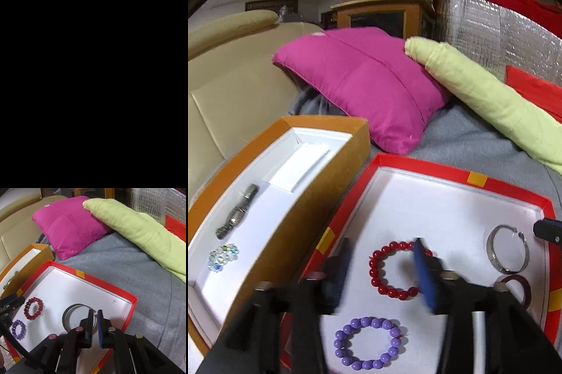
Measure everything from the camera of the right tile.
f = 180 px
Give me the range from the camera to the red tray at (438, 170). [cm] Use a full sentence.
The camera is separated from the red tray at (438, 170) by 21.6 cm.
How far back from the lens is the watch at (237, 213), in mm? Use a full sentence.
The distance between the lens and the watch at (237, 213) is 203 mm.
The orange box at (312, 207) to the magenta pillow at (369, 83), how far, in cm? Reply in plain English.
Straight-line distance, the orange box at (312, 207) to the magenta pillow at (369, 83): 23.3 cm.
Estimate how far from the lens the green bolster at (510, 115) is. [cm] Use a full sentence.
The green bolster at (510, 115) appears at a camera distance of 27.6 cm.
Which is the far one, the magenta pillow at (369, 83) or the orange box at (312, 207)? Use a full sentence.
Of the magenta pillow at (369, 83) and the orange box at (312, 207), the more remote from the camera is the magenta pillow.
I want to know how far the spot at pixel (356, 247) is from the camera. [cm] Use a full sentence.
The estimated depth of the spot at pixel (356, 247) from the camera is 17.6 cm.
